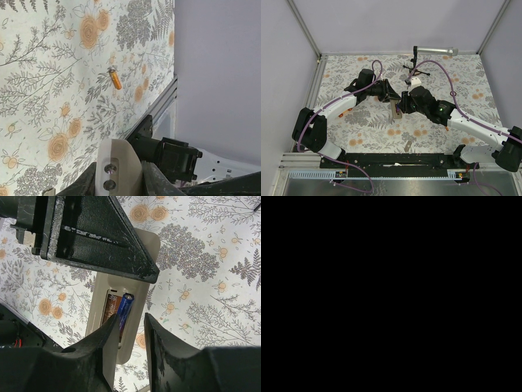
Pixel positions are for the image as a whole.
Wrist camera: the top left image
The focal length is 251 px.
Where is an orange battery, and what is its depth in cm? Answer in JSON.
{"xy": [114, 80], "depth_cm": 44.5}
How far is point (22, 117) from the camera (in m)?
0.292
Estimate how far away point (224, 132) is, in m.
0.816
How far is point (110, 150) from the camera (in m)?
0.113
